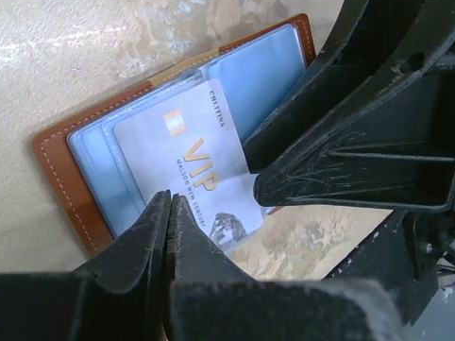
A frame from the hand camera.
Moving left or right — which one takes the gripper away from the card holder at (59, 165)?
right
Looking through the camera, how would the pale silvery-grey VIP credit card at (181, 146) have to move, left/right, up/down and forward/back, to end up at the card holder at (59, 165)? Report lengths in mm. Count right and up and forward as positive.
[-47, -7, -18]
